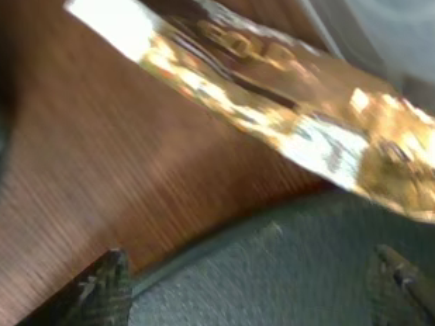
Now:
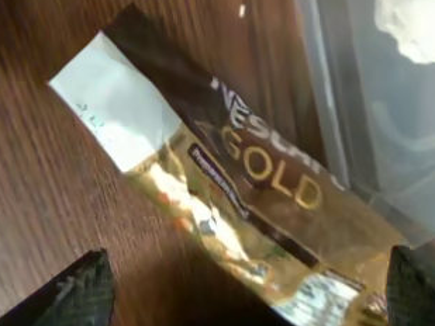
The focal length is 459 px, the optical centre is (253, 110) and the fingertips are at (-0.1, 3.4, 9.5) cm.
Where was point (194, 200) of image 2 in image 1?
[186, 71]
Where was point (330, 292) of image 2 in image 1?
[331, 139]
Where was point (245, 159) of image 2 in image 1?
[224, 41]
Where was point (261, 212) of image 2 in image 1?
[243, 75]
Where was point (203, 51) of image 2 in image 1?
out of view
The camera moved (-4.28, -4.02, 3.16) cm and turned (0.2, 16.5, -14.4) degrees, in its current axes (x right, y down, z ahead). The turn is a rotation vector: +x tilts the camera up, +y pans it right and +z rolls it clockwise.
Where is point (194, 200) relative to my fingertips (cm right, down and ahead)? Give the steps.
Same point in image 1: (186, 71)
Lens distortion: small
Without the rotation = (186, 71) rotated by (-0.2, -16.5, 14.4) degrees = (56, 35)
Shift in y = 35 − 200 = -165 px
Pixels from centre = 35 − 110 = -75 px
Depth = (focal length × move down − pixels from centre × move ahead) / shift = (459 × (-4.02) − (-75) × 3.16) / (-165) = (-1845.18 − (-237)) / (-165) = -1608.18 / (-165) = 9.7 cm
Right of the camera = (x − centre x) × depth / focal length = (194 − 253) × 9.7 / 459 = -1.2 cm
Down from the camera = (y − centre y) × depth / focal length = (200 − 110) × 9.7 / 459 = 1.9 cm
Offset = (right, down, depth) − fingertips = (-1.2, 1.9, 9.7) − (-0.1, 3.4, 9.5) = (-1.1, -1.5, 0.2) cm
Between the fingers? maybe
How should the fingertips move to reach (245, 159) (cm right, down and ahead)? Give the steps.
Same point in image 1: (224, 41)
Lens distortion: small
Without the rotation = (224, 41) rotated by (-0.2, -16.5, 14.4) degrees = (106, 16)
Shift in y = 16 − 159 = -143 px
Pixels from centre = 16 − 110 = -94 px
Depth = (focal length × move down − pixels from centre × move ahead) / shift = (459 × (-4.02) − (-94) × 3.16) / (-143) = (-1845.18 − (-297.04)) / (-143) = -1548.14 / (-143) = 10.8 cm
Right of the camera = (x − centre x) × depth / focal length = (245 − 253) × 10.8 / 459 = -0.2 cm
Down from the camera = (y − centre y) × depth / focal length = (159 − 110) × 10.8 / 459 = 1.2 cm
Offset = (right, down, depth) − fingertips = (-0.2, 1.2, 10.8) − (-0.1, 3.4, 9.5) = (-0.1, -2.2, 1.3) cm
Between the fingers? no
